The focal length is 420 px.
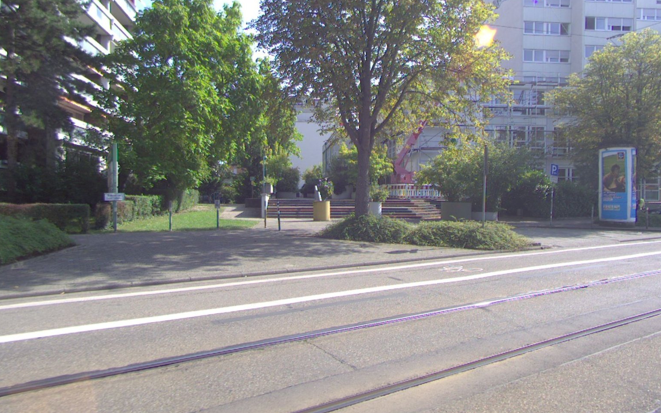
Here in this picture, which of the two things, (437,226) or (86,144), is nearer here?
(437,226)

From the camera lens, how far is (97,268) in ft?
26.2

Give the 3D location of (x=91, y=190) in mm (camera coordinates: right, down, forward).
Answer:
(-11488, -732, 20004)

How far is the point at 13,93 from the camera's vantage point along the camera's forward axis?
1823 cm

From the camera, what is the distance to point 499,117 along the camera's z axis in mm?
39198

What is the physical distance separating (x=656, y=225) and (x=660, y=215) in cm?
306

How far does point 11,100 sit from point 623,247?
2212 centimetres

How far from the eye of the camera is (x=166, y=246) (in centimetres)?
1043

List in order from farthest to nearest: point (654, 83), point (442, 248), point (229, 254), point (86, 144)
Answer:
1. point (654, 83)
2. point (86, 144)
3. point (442, 248)
4. point (229, 254)

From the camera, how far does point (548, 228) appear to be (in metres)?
18.8

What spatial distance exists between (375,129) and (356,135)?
33.6 inches

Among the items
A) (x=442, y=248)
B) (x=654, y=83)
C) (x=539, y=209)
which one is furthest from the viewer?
(x=539, y=209)

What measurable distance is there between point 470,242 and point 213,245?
7.40 meters

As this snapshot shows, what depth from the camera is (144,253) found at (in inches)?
372

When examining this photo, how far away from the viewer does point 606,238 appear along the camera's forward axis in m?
15.3

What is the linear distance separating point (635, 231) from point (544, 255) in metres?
9.80

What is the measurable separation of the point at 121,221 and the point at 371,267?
1134 cm

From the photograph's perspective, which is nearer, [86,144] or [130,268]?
[130,268]

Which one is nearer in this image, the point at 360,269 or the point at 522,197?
the point at 360,269

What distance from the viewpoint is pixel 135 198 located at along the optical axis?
58.6ft

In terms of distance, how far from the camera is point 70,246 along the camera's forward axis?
10.2m

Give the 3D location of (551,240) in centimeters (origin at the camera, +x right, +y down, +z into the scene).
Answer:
(733, 109, 1442)

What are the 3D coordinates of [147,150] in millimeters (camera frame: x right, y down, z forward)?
(-8628, -2515, 19556)
